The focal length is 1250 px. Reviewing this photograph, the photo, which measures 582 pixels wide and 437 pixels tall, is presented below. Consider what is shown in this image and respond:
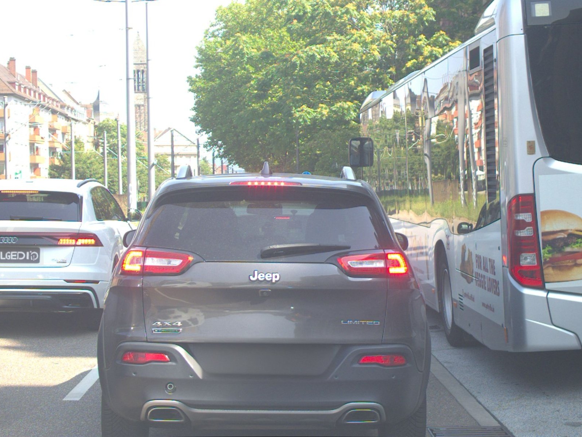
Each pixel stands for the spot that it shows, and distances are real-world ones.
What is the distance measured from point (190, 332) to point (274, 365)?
48 centimetres

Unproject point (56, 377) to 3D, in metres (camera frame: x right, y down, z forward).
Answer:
(-1.96, 1.31, 10.39)

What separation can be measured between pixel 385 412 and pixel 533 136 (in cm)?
315

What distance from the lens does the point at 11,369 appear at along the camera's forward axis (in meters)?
10.7

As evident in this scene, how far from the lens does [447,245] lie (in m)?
12.6

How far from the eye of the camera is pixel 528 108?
8.69 m

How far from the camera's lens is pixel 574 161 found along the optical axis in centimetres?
883

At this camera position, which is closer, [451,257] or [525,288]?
[525,288]

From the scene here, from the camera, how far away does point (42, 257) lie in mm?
12552

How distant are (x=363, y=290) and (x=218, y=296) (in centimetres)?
74

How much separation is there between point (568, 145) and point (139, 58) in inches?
1466

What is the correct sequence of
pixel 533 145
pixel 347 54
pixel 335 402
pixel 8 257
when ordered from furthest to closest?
pixel 347 54
pixel 8 257
pixel 533 145
pixel 335 402

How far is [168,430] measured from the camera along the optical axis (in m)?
6.62

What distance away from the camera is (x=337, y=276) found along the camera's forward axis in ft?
20.8

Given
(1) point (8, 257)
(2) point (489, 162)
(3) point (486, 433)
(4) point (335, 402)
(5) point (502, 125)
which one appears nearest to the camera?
(4) point (335, 402)

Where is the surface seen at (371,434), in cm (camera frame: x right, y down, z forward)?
(41, 110, 638)

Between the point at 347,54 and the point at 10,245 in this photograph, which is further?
the point at 347,54

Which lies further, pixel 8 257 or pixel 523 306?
pixel 8 257

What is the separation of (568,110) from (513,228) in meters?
0.93

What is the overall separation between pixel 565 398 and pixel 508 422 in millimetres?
913

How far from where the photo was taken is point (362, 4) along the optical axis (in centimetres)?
6317

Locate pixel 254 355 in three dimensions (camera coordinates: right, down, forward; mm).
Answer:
(-186, 701, 6419)

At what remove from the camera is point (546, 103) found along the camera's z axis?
8795mm
